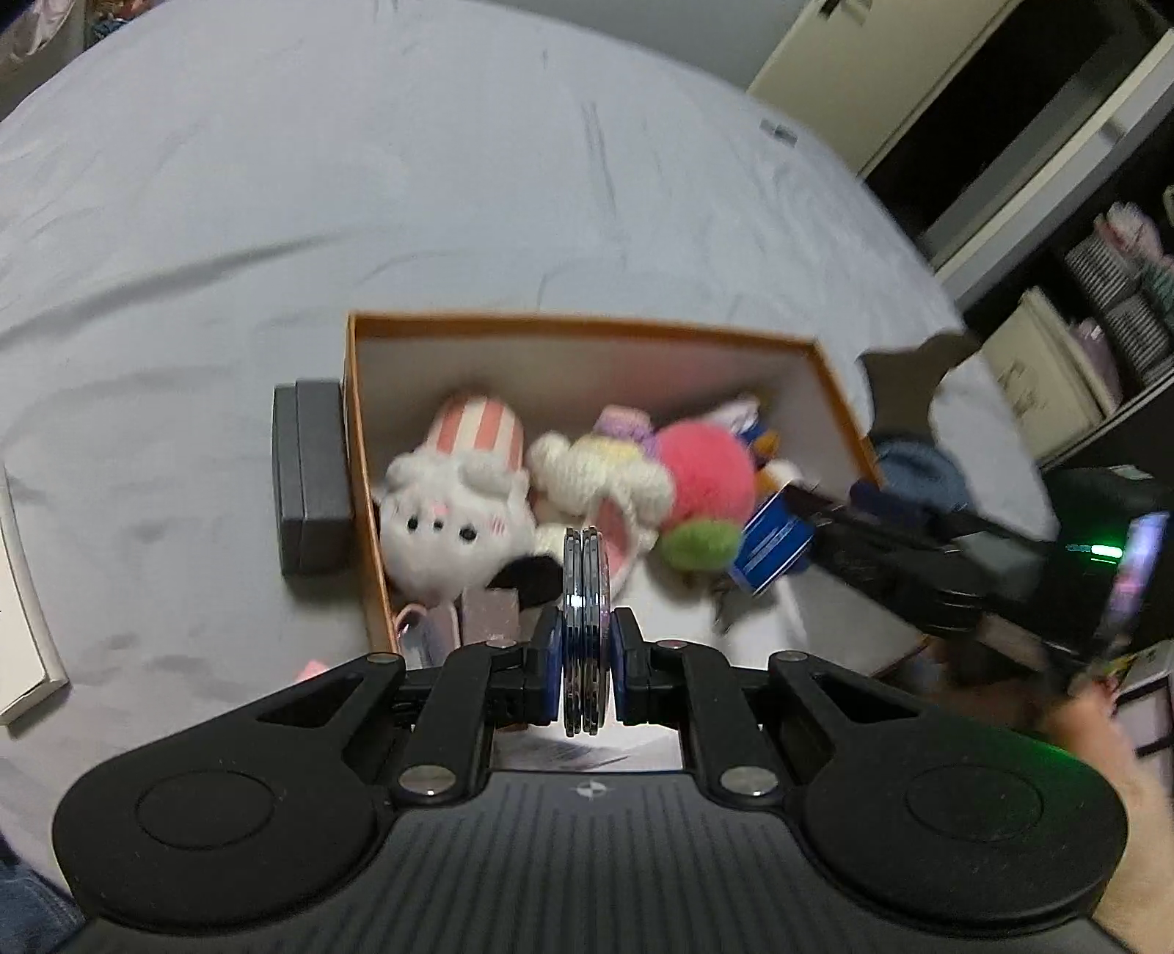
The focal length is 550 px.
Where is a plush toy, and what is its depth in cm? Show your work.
Position in the image: (711, 465)
Edges: (706, 421), (708, 571)
Apparent span = √((708 − 706)² + (571 − 421)²) = 150 px
True span ≈ 9.3 cm
Distance from the camera = focal length × true span ÷ apparent span = 550 × 9.3 ÷ 150 = 34.1 cm
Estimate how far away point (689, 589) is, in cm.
35.9
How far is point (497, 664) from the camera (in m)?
0.104
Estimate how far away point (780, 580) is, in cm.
39.4
